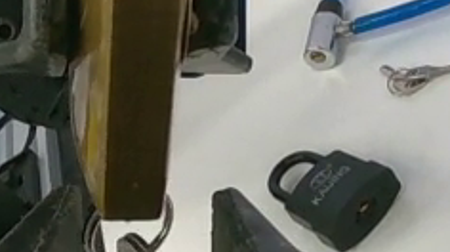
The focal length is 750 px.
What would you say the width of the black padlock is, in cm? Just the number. 5.3
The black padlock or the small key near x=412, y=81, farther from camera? small key
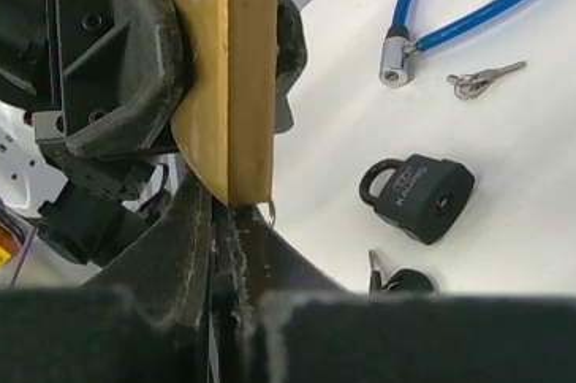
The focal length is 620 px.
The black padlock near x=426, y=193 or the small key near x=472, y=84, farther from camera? small key
